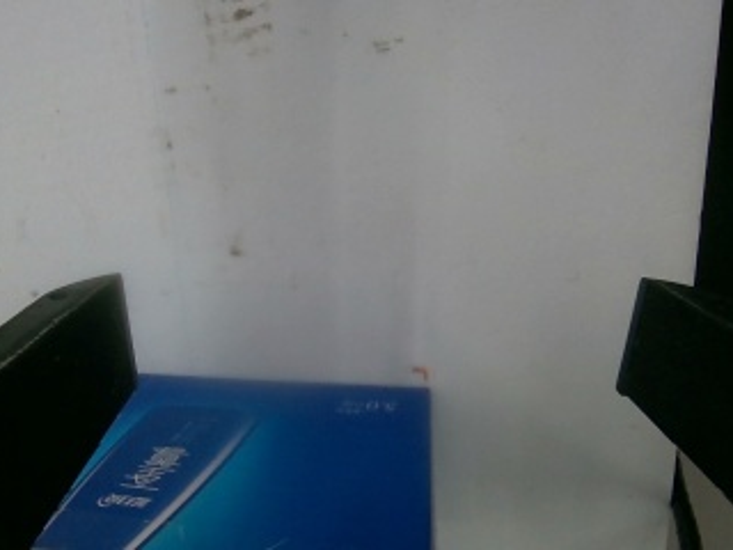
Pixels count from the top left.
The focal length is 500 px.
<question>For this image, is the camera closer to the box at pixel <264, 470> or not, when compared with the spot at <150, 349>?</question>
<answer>yes</answer>
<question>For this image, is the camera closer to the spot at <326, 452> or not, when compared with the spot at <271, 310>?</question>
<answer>yes</answer>
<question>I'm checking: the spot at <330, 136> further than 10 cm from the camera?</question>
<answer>yes</answer>
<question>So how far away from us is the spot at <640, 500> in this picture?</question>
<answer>31.0 cm</answer>
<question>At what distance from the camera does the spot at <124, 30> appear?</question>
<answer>28.3 cm</answer>
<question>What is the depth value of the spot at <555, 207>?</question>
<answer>27.9 cm</answer>
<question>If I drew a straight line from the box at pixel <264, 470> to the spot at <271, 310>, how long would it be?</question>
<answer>11.1 cm</answer>
